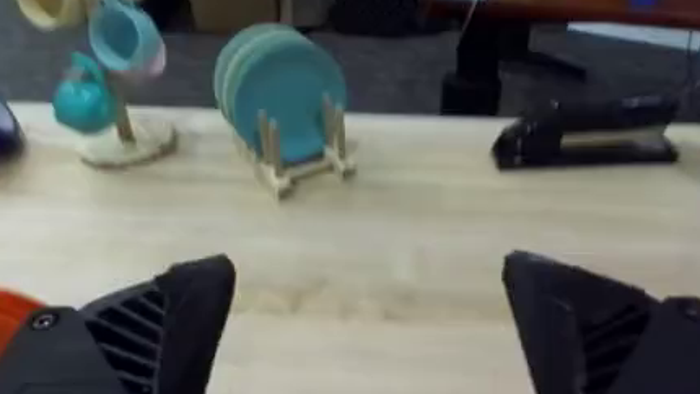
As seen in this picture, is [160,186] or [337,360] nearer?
[337,360]

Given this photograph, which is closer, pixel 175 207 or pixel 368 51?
pixel 175 207

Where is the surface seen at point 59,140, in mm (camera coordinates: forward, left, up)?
(659, 316, 61)

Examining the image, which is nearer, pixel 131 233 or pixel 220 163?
pixel 131 233

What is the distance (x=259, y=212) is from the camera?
54.6 centimetres

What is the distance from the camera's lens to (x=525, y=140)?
23.00 inches

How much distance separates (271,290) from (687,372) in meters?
0.373

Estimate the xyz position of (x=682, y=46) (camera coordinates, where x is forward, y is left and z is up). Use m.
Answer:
(2.907, -1.629, 0.737)

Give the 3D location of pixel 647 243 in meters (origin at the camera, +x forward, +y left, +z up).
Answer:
(0.497, -0.252, -0.039)

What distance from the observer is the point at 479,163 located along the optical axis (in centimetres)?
60.3

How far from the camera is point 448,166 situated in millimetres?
599

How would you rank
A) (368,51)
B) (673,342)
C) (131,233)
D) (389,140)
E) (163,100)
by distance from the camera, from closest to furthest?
(673,342) < (131,233) < (389,140) < (163,100) < (368,51)

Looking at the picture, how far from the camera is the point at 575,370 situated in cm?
12.6

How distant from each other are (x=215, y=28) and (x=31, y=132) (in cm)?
278.9

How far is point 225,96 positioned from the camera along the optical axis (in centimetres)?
55.6

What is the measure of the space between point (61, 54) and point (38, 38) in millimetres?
300

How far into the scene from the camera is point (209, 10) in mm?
3251

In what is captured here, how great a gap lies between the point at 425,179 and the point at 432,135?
0.277ft

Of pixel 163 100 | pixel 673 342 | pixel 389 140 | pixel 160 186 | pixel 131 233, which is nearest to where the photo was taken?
pixel 673 342

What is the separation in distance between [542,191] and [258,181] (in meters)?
0.274

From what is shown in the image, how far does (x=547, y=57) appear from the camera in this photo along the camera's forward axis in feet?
9.184

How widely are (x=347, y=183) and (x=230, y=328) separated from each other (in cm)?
20.1

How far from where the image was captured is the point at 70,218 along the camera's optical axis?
0.544 metres
